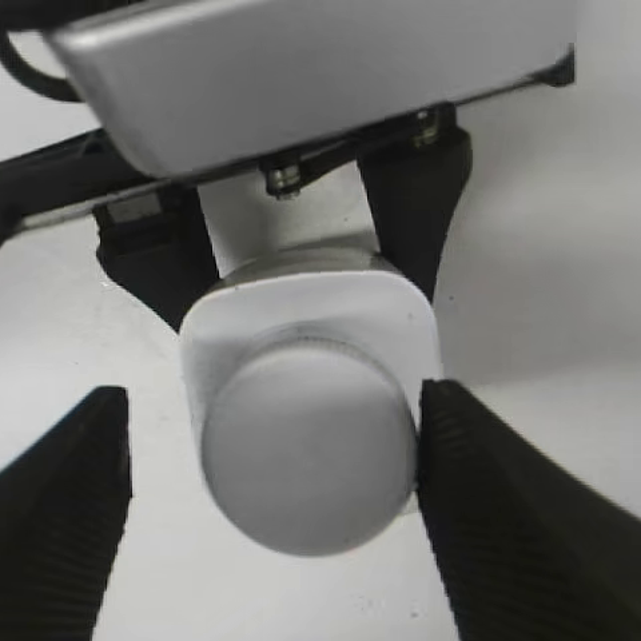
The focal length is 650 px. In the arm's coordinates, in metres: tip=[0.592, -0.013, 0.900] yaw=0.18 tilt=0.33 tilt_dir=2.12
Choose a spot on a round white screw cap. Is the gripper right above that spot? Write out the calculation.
Round white screw cap: pixel (307, 448)
Going straight down, the gripper lands at: (274, 433)
Error right in the picture ≈ 0.006 m
Error up in the picture ≈ -0.002 m
Picture right, in the arm's axes = (cos(yaw), sin(yaw)) = (cos(0.18), sin(0.18)) = (0.984, 0.179)
Picture up, in the arm's axes = (-sin(yaw), cos(yaw)) = (-0.179, 0.984)
Move = error right × picture right + error up × picture up = 0.006 × (0.984, 0.179) + (-0.002) × (-0.179, 0.984) = (0.006, -0.001) m
Target = tip + move = (0.592, -0.013) + (0.006, -0.001) = (0.598, -0.014) m
Distance to move = √(0.006² + (-0.001)²) = 0.006 m
Lined up (within 0.02 m)? 0.006 < 0.02, so yes
